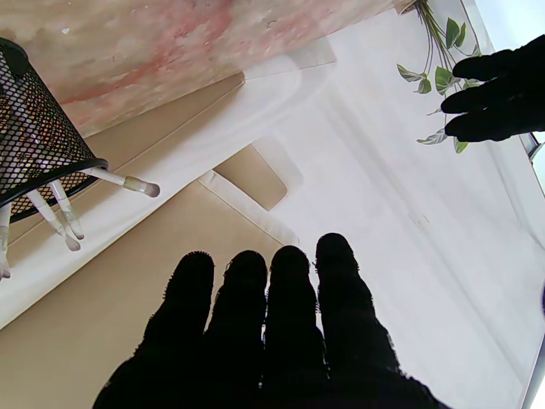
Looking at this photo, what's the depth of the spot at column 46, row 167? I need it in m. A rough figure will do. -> About 0.21 m from the camera.
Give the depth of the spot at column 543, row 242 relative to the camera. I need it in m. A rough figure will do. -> Approximately 0.98 m.
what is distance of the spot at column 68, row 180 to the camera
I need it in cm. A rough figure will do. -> Depth: 26 cm.
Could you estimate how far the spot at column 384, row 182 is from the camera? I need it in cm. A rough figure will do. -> About 71 cm.
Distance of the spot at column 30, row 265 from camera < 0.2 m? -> no
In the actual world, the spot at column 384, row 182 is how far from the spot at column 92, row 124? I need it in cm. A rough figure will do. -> Looks like 57 cm.
